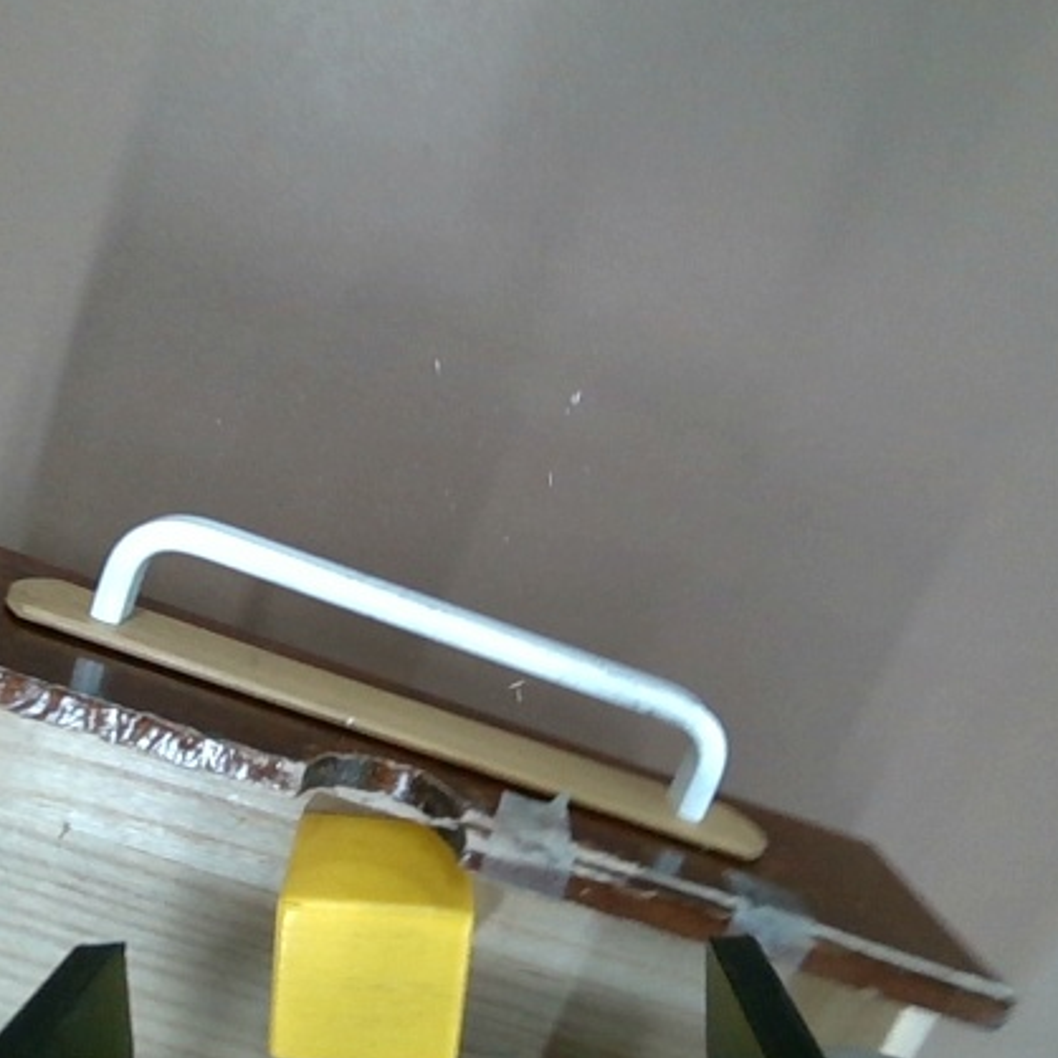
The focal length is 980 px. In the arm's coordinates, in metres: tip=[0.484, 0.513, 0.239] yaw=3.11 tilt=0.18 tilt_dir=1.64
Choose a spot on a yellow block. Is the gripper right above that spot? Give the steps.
Yellow block: at (375, 945)
Where the gripper would land: (430, 757)
Offset right in the picture ≈ -0.015 m
Offset up in the picture ≈ -0.045 m
Picture right, in the arm's axes = (cos(yaw), sin(yaw)) = (cos(3.11), sin(3.11)) = (-1.000, 0.032)
Picture up, in the arm's axes = (-sin(yaw), cos(yaw)) = (-0.032, -1.000)
Move = offset right × picture right + offset up × picture up = -0.015 × (-1.000, 0.032) + (-0.045) × (-0.032, -1.000) = (0.016, 0.045) m
Target = tip + move = (0.484, 0.513) + (0.016, 0.045) = (0.500, 0.558) m
Length of the move = √(0.016² + 0.045²) = 0.048 m
Lined up (within 0.02 m)? 0.048 ≥ 0.02, so no
